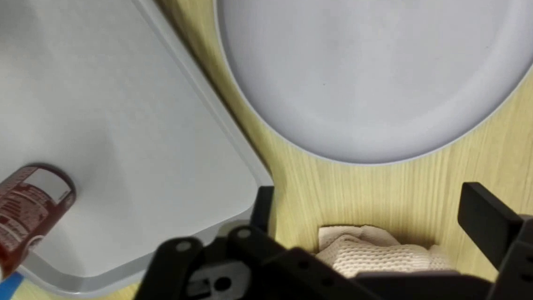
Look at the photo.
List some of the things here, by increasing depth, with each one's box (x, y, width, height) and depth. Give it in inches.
- dark red can: [0, 164, 76, 116], 11.5 in
- beige cloth: [316, 225, 136, 52], 13.9 in

